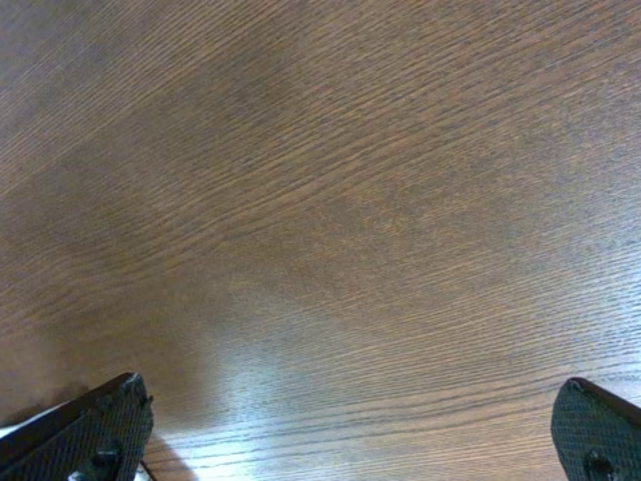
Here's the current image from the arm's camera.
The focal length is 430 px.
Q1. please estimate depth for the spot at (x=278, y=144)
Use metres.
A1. 0.267

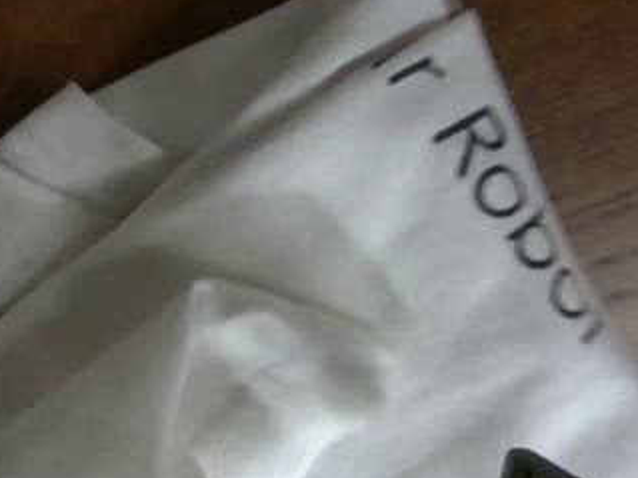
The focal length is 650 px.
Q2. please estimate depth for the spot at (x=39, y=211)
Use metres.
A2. 0.132

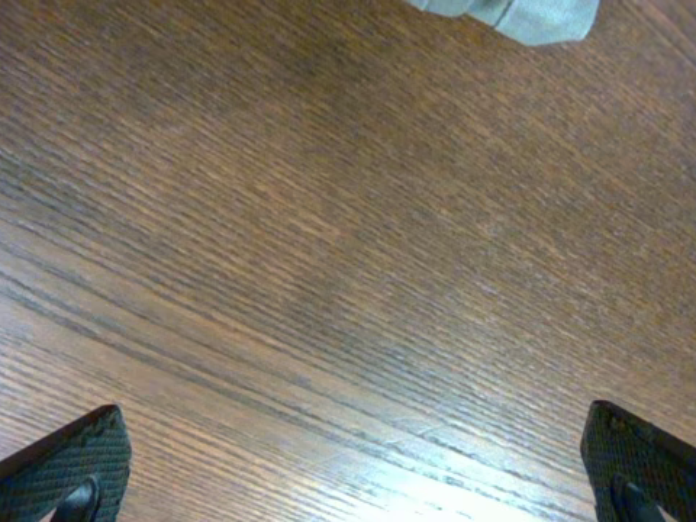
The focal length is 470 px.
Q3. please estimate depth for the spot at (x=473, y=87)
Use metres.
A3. 0.141

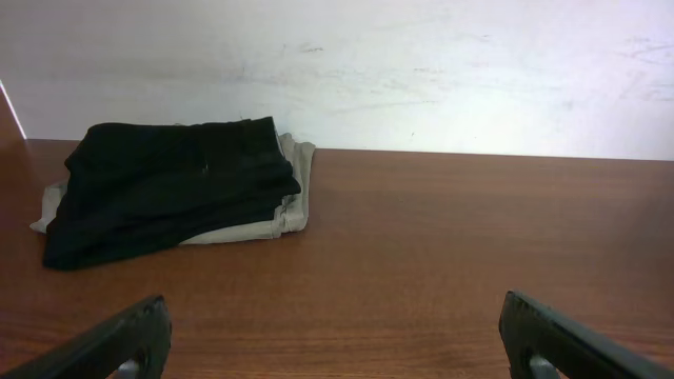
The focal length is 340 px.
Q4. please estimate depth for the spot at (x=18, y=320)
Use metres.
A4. 0.296

